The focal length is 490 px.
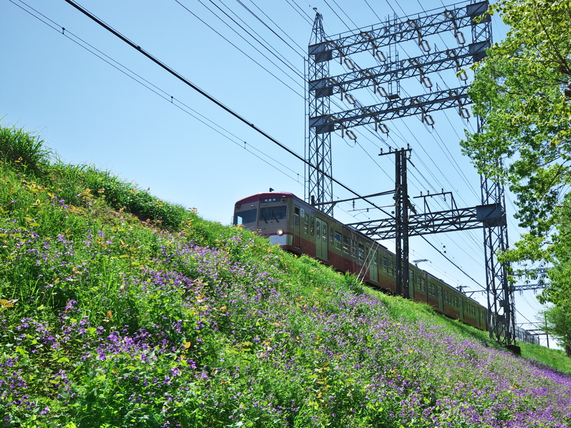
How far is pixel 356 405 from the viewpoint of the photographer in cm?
597

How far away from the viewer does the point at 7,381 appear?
372cm

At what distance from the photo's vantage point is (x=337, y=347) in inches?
295

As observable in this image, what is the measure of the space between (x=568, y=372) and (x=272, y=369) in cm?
2210

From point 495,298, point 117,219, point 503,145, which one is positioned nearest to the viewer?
point 117,219

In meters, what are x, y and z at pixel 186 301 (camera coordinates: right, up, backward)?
(-1.34, -1.19, -6.64)

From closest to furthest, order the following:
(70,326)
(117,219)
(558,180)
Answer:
1. (70,326)
2. (117,219)
3. (558,180)

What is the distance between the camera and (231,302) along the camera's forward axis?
7.08m

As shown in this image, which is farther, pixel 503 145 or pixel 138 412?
pixel 503 145

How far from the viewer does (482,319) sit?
4245 centimetres

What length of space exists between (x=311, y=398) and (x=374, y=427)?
1.04 m

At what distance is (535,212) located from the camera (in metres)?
14.6

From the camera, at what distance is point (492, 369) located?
1151cm

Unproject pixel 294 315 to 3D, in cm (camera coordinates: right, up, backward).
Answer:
(14, -164, -781)

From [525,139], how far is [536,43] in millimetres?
5724

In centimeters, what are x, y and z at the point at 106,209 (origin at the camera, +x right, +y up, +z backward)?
(-331, 8, -903)

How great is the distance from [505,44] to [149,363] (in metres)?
12.6

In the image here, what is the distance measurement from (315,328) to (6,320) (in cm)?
444

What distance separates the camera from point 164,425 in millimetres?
3977

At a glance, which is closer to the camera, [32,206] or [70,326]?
[70,326]

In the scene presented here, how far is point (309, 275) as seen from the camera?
1201cm

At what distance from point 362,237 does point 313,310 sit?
14.5 m

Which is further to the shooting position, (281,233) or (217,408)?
(281,233)
